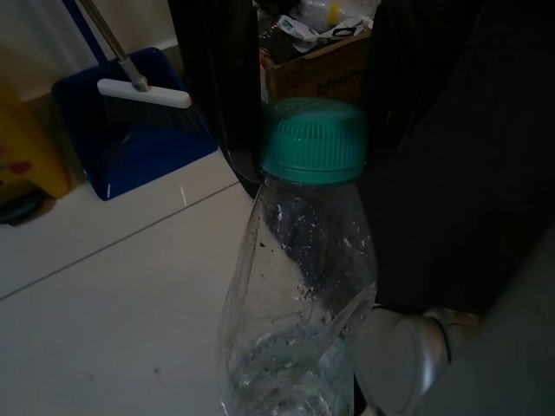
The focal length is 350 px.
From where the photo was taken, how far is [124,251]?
65.5cm

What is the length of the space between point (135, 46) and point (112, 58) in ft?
0.234

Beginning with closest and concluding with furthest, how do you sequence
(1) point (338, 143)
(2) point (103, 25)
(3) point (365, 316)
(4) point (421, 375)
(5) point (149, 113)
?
(1) point (338, 143) → (3) point (365, 316) → (4) point (421, 375) → (2) point (103, 25) → (5) point (149, 113)

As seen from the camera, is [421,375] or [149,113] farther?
[149,113]

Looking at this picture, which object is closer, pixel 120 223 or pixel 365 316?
pixel 365 316

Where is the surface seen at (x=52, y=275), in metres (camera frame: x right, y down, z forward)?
(-0.415, 0.111, 0.631)

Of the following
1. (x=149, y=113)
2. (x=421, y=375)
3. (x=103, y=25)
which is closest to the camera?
(x=421, y=375)

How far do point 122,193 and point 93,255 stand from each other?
14.2 cm

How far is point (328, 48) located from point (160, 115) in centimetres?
38.4

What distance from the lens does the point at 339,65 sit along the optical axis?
0.722 m

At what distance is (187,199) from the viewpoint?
0.716 m

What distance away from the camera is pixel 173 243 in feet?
2.185

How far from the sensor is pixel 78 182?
73.1 centimetres

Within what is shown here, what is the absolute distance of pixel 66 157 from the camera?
2.464 feet

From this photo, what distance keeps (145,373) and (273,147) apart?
1.888ft

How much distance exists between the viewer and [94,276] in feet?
2.068

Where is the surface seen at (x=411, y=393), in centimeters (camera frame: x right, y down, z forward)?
(10.9, 14.6, 28.0)

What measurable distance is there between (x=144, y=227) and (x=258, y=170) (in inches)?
25.39

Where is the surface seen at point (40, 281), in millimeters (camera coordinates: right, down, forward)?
(-433, 121, 625)

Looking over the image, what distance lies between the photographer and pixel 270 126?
0.082 m

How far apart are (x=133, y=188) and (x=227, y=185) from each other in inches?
7.78

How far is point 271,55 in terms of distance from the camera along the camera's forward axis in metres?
0.682

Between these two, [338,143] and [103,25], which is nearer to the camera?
[338,143]
